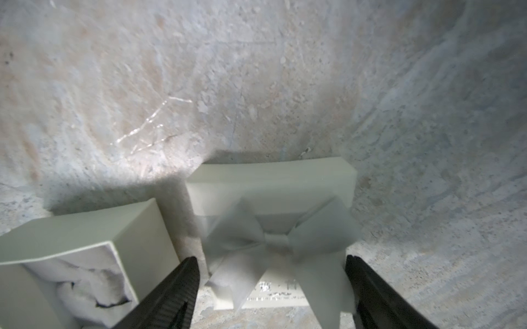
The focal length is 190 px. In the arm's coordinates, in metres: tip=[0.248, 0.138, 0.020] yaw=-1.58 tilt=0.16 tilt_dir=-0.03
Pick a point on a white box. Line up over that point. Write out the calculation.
White box: pixel (129, 227)
Where the gripper would land: (269, 243)
Offset right in the picture ≈ -0.063 m
Offset up in the picture ≈ 0.025 m
Picture right, in the arm's axes = (cos(yaw), sin(yaw)) = (cos(-1.58), sin(-1.58)) = (-0.009, -1.000)
Picture up, in the arm's axes = (-sin(yaw), cos(yaw)) = (1.000, -0.009)
Move = offset right * picture right + offset up * picture up = -0.063 * (-0.009, -1.000) + 0.025 * (1.000, -0.009) = (0.026, 0.063) m
New position = tip + move = (0.248, 0.138) + (0.026, 0.063) = (0.274, 0.201) m
Distance to move = sqrt(0.026^2 + 0.063^2) = 0.068 m
Already lined up (within 0.02 m)? 0.068 >= 0.02, so no
